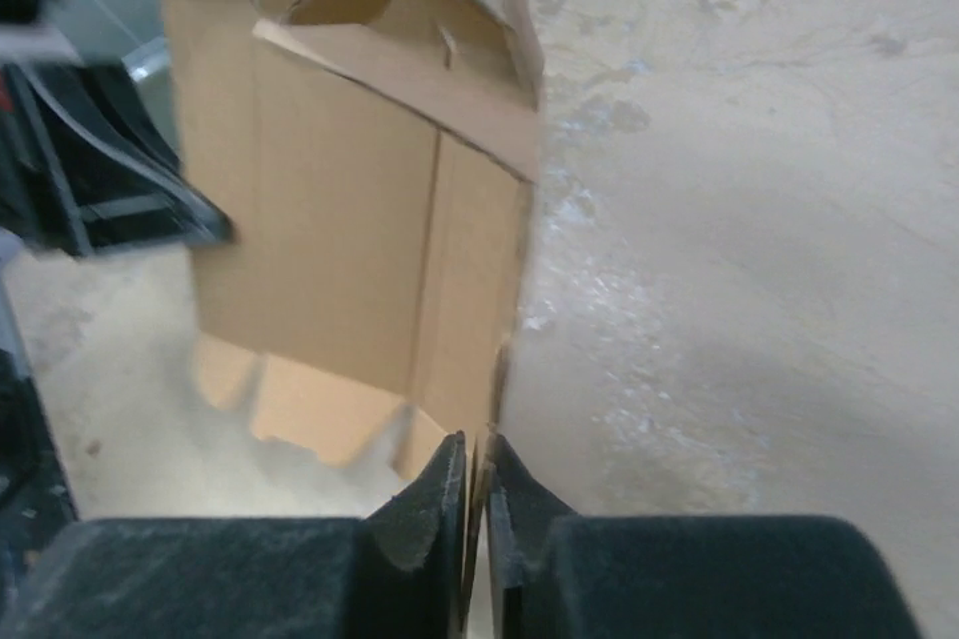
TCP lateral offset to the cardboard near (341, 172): Left: 5.9 cm.
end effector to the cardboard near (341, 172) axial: 15.2 cm.
